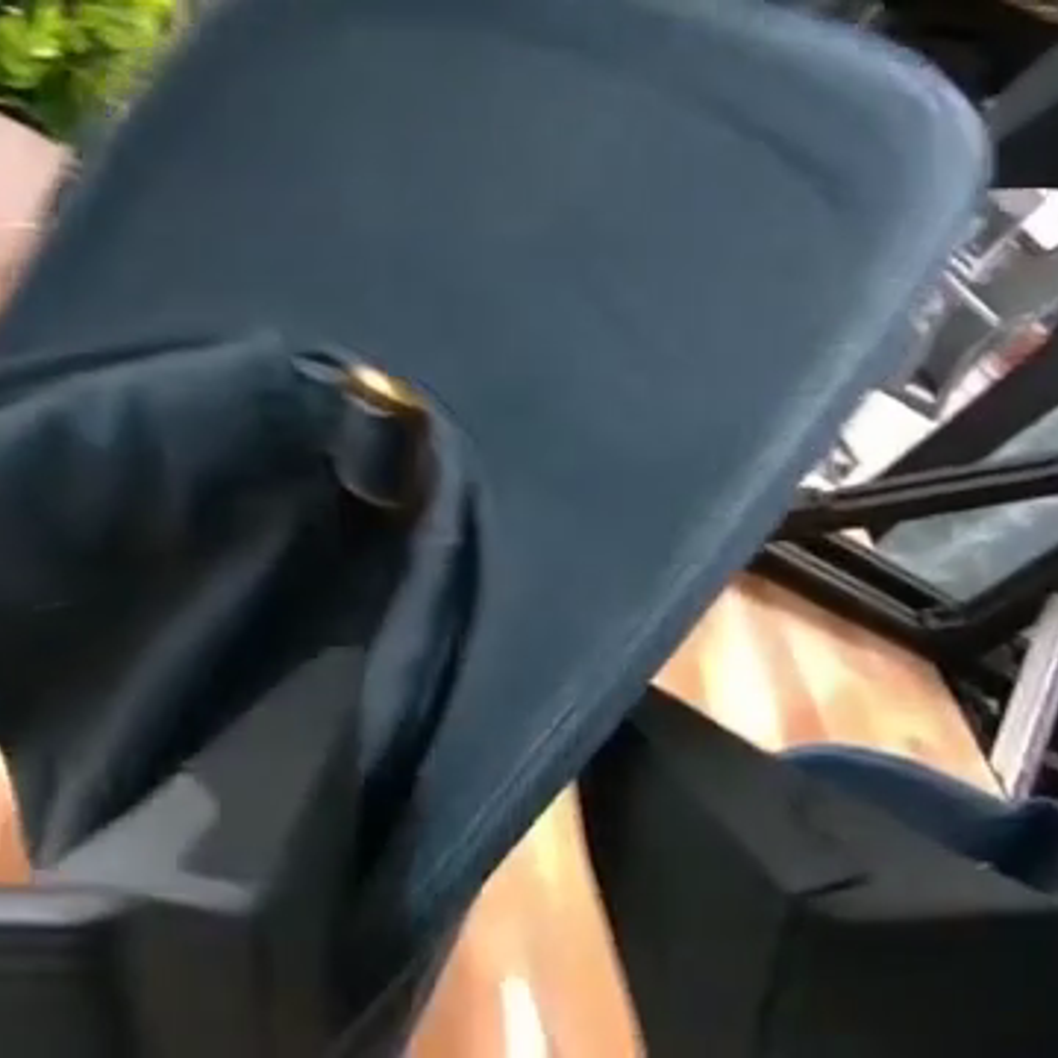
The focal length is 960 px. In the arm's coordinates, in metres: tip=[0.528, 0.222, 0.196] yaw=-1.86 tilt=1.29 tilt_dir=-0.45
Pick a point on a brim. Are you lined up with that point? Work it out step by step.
Brim: pixel (627, 324)
Going straight down, the gripper lands at: (482, 704)
Gap right in the picture ≈ -0.004 m
Gap up in the picture ≈ 0.022 m
Picture right, in the arm's axes = (cos(yaw), sin(yaw)) = (cos(-1.86), sin(-1.86)) = (-0.285, -0.958)
Picture up, in the arm's axes = (-sin(yaw), cos(yaw)) = (0.958, -0.285)
Move = gap right × picture right + gap up × picture up = -0.004 × (-0.285, -0.958) + 0.022 × (0.958, -0.285) = (0.022, -0.002) m
Target = tip + move = (0.528, 0.222) + (0.022, -0.002) = (0.550, 0.220) m
Length of the move = √(0.022² + (-0.002)²) = 0.022 m
Lined up (within 0.02 m)? 0.022 ≥ 0.02, so no
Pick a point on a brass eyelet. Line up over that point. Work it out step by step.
Brass eyelet: pixel (386, 442)
Going straight down, the gripper lands at: (482, 704)
Gap right in the picture ≈ -0.019 m
Gap up in the picture ≈ 0.022 m
Picture right, in the arm's axes = (cos(yaw), sin(yaw)) = (cos(-1.86), sin(-1.86)) = (-0.285, -0.958)
Picture up, in the arm's axes = (-sin(yaw), cos(yaw)) = (0.958, -0.285)
Move = gap right × picture right + gap up × picture up = -0.019 × (-0.285, -0.958) + 0.022 × (0.958, -0.285) = (0.026, 0.012) m
Target = tip + move = (0.528, 0.222) + (0.026, 0.012) = (0.554, 0.234) m
Length of the move = √(0.026² + 0.012²) = 0.029 m
Lined up before moving (within 0.02 m)? 0.029 ≥ 0.02, so no
